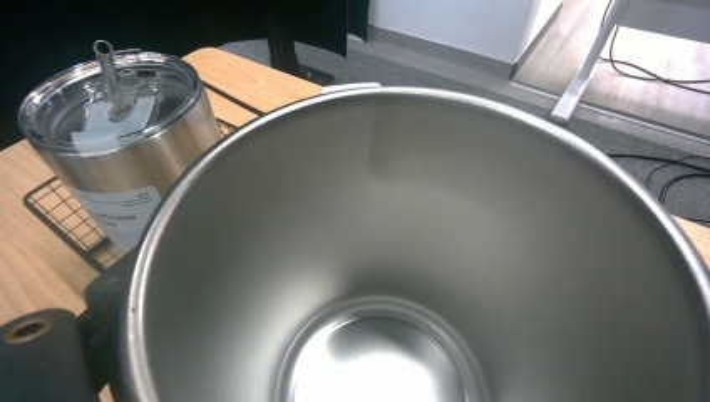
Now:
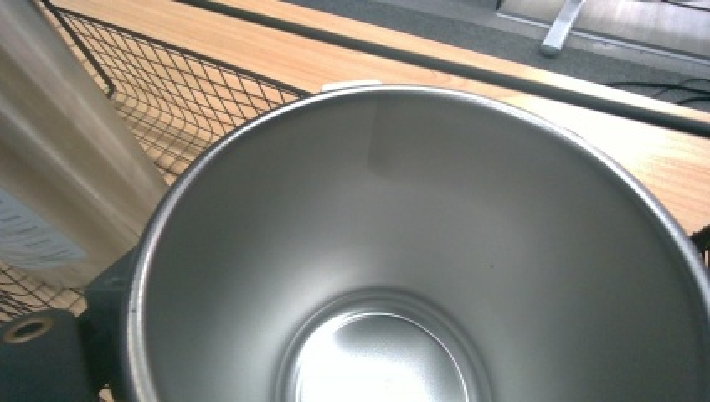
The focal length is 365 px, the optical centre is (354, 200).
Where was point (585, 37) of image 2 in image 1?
[591, 110]
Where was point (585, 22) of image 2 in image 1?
[591, 96]
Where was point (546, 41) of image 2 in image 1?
[555, 111]
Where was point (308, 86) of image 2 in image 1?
hidden
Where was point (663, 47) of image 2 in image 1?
[665, 124]
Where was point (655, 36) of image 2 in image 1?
[657, 113]
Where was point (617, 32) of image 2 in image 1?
[621, 107]
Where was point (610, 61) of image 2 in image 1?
[615, 133]
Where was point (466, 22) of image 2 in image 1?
[481, 89]
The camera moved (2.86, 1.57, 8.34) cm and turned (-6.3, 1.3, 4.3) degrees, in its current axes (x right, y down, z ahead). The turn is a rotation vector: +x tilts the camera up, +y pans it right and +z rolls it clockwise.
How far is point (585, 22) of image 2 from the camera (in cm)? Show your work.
In image 1: (591, 96)
Lens distortion: small
With the camera's turn undone = (591, 96) rotated by (6.3, -1.3, -4.3) degrees = (579, 35)
Disparity in y = 35 − 22 = 13 px
Pixels from centre = 35 − 200 = -165 px
Depth = (focal length × move down − pixels from centre × move ahead) / disparity = (365 × 1.57 − (-165) × 8.34) / 13 = (573.05 − (-1376.1)) / 13 = 1949.15 / 13 = 149.9 cm
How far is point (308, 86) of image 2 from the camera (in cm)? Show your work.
In image 1: hidden, so can't triangulate
Depth by eye ≈ 29.8 cm
